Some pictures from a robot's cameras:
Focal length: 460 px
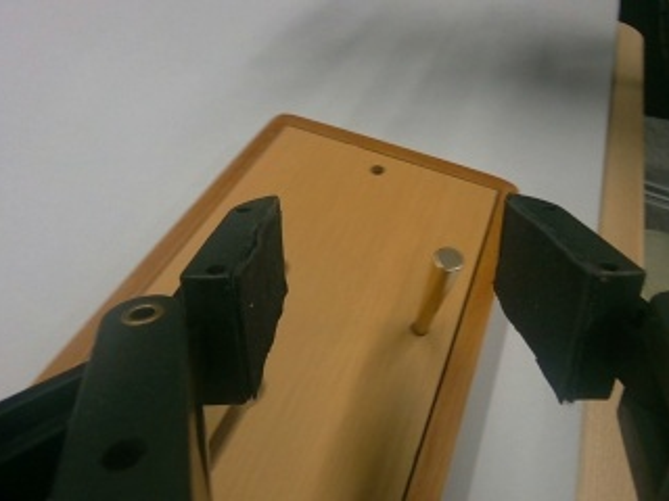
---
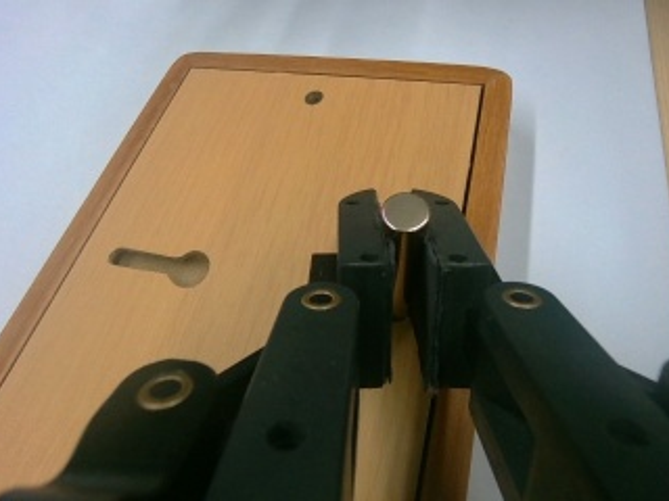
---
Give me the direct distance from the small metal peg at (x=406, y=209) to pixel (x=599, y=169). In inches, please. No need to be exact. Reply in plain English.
Estimated: 4 inches.
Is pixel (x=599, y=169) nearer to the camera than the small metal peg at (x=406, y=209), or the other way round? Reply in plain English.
The small metal peg at (x=406, y=209) is nearer.
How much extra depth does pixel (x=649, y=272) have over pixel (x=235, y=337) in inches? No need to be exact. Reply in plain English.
Something like 1 inch.
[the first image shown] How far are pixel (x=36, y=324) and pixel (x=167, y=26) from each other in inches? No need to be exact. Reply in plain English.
My estimate is 10 inches.
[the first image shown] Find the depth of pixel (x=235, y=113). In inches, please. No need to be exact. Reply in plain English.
It's 11 inches away.
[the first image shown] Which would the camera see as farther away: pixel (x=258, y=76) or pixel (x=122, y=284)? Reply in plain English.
Farther: pixel (x=258, y=76)
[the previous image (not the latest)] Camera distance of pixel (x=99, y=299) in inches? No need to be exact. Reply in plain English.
8 inches.
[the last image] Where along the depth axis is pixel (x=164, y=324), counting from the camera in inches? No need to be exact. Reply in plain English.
Looks like 4 inches.
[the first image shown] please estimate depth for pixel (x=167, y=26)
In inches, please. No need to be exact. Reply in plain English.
About 13 inches.
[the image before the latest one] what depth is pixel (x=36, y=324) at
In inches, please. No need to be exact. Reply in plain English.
Depth: 7 inches.
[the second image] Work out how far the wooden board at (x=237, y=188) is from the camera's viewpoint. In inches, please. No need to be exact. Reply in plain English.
Maybe 5 inches.
